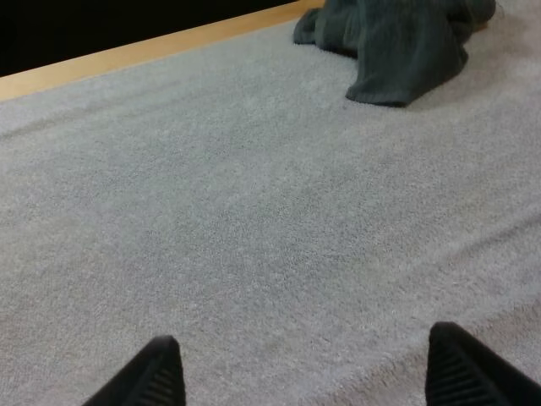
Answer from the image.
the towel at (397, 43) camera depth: 0.450 m.
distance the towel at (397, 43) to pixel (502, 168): 0.145 m.
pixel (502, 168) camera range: 0.387 m.
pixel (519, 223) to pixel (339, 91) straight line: 0.194 m.
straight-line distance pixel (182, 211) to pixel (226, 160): 0.061 m.
